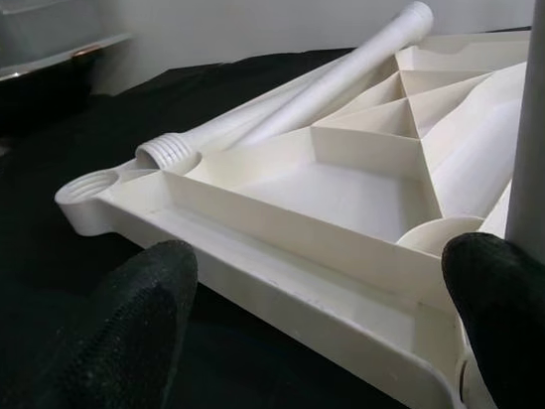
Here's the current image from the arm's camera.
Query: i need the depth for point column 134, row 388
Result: 6.9 centimeters.
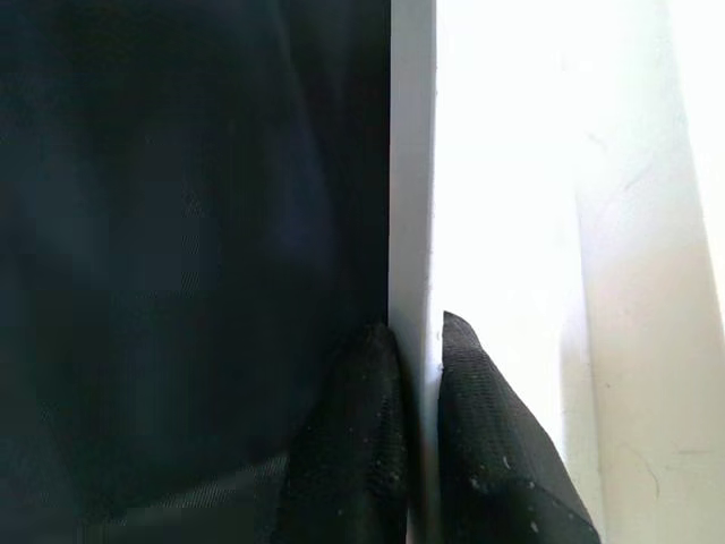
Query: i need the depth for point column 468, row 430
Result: 6.3 centimeters.
